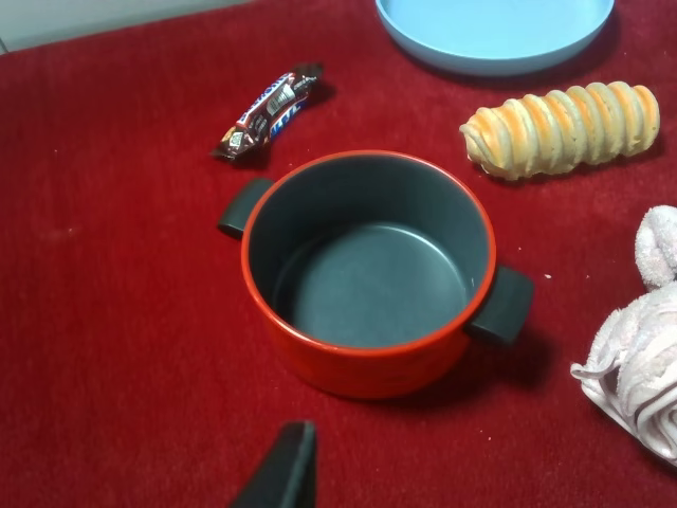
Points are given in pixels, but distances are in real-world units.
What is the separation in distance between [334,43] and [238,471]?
0.349 metres

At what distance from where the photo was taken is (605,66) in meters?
0.509

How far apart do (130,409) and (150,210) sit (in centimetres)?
14.1

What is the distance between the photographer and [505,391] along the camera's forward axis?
35.9cm

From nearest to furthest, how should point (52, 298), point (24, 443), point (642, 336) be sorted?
1. point (642, 336)
2. point (24, 443)
3. point (52, 298)

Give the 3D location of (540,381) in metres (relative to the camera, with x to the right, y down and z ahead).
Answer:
(0.110, 0.069, 0.362)

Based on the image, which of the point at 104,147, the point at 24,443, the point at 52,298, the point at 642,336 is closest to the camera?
the point at 642,336

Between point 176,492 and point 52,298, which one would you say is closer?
point 176,492

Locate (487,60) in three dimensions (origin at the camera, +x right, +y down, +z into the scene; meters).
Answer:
(0.105, -0.146, 0.477)

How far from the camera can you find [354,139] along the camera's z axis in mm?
471

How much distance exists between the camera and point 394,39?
1.697ft

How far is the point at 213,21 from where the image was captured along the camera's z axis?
549 millimetres

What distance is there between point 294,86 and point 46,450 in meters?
0.286

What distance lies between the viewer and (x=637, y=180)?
44.3cm

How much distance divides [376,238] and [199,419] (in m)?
0.150

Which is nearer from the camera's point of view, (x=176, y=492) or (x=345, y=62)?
(x=176, y=492)

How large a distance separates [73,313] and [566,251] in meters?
0.309

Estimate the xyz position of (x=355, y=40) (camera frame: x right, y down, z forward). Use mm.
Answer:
(9, -180, 532)

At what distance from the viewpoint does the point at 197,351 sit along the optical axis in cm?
37.7

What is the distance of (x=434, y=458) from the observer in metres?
0.339

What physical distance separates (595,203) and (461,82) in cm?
14.4

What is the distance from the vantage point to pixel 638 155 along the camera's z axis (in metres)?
0.457

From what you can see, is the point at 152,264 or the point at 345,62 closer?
the point at 152,264
